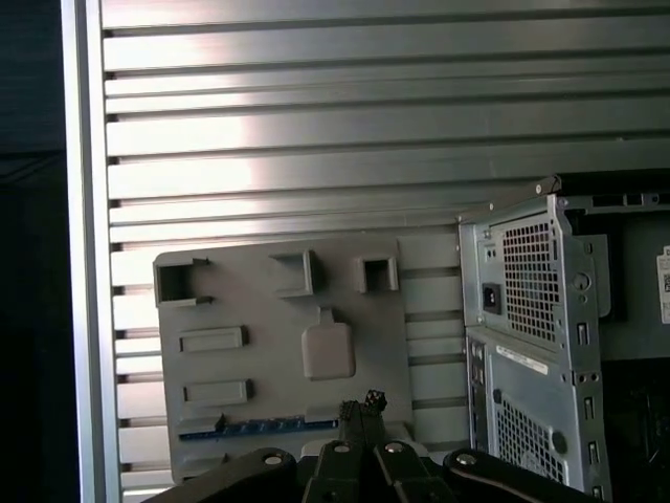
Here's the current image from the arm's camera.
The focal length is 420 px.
**In terms of depth, which comes first from the camera: the grey fixture tray at 272,347 or the computer case at 545,315?**
the computer case

**Can you tell me whether the spot at 281,27 or the spot at 63,366 is closer to the camera?**
the spot at 281,27

**Which is closer to where the photo was taken from, the spot at 57,439 or the spot at 638,254?**
the spot at 638,254

**camera to the spot at 44,146 distance pls
(Unit: cm)**
118.3cm

**What distance separates the spot at 281,423 from the camera (cm)?**
35.7cm

